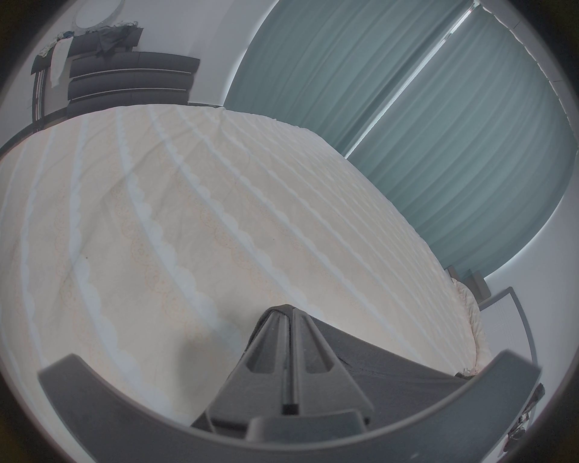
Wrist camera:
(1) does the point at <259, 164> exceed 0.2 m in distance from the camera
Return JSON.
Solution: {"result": true}
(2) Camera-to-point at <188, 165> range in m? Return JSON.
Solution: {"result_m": 0.192}
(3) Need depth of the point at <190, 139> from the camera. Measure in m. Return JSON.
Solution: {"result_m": 0.230}
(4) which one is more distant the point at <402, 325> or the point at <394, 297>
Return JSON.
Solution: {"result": "point at <394, 297>"}
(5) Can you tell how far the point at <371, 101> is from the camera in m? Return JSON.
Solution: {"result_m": 0.872}
